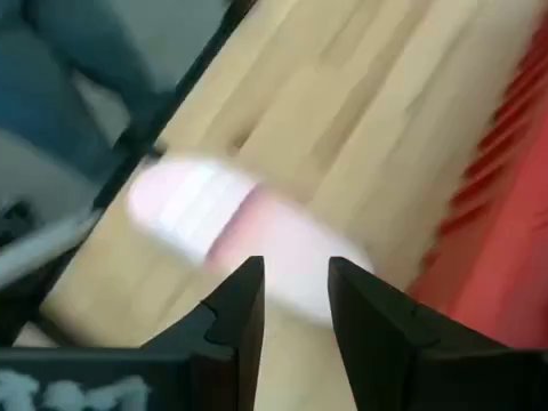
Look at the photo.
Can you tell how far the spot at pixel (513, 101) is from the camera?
about 332 millimeters
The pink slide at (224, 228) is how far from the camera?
about 320 millimeters
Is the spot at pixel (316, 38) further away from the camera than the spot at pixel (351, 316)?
yep
